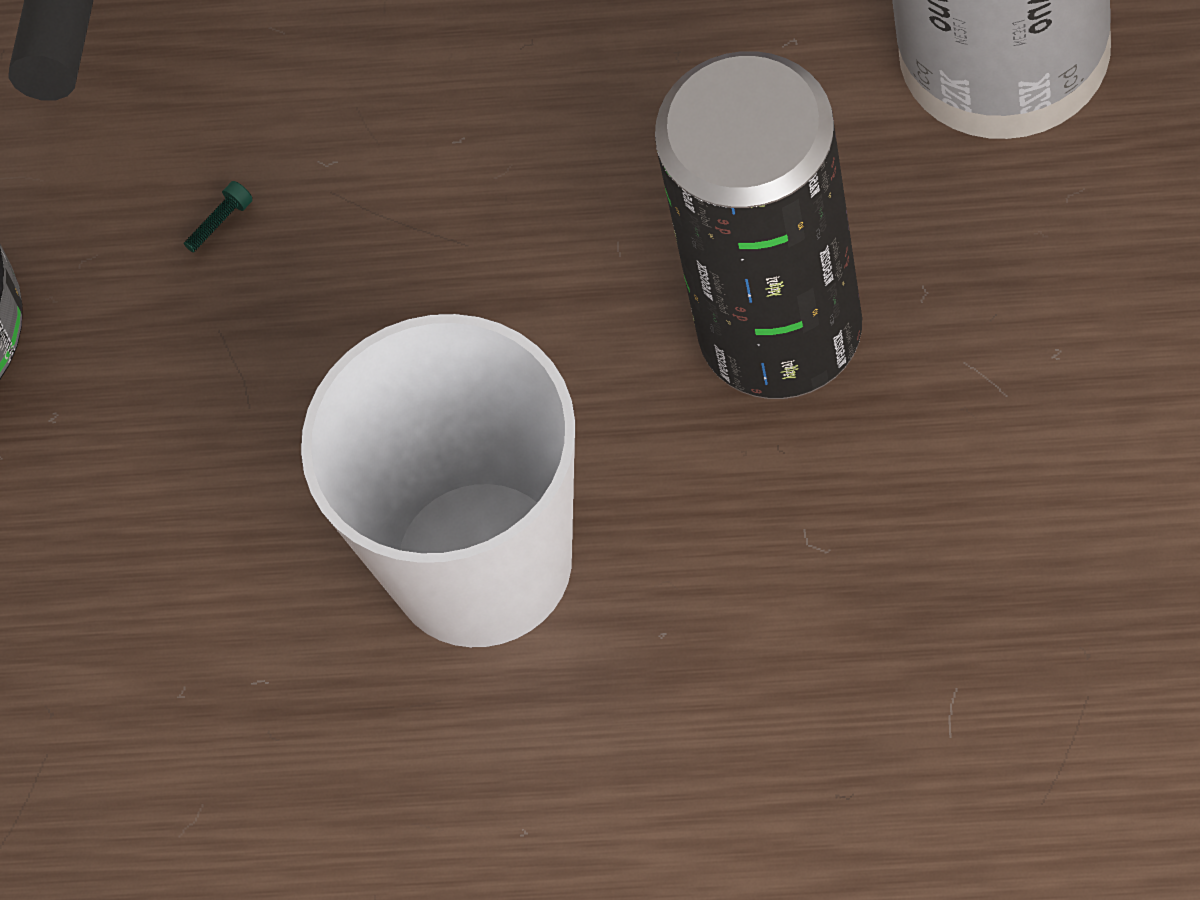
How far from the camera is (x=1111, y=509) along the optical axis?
1.416 metres

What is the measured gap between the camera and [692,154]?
1.335 meters

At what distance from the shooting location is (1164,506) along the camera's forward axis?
4.639 feet

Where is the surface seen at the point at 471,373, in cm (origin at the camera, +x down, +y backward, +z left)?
(-2.3, -139.0, 3.9)

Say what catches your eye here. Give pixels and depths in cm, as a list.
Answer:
- can (761, 222): 133.9 cm
- bolt (222, 211): 149.4 cm

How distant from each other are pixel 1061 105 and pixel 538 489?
0.700 feet

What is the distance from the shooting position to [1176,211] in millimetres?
1459

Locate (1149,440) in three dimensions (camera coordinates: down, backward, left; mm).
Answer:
(-3, -1424, -173)

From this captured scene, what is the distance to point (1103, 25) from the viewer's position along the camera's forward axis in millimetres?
1457

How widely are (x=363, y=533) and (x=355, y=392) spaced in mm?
47

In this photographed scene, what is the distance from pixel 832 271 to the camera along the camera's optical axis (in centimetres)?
138.8

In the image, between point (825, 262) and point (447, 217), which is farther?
point (447, 217)

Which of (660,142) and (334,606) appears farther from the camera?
(334,606)

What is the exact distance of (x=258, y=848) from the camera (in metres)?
1.400

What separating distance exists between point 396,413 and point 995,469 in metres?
0.190

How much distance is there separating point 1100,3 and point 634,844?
30.7cm

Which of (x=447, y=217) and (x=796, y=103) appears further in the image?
(x=447, y=217)

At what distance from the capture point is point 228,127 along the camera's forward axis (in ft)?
4.973
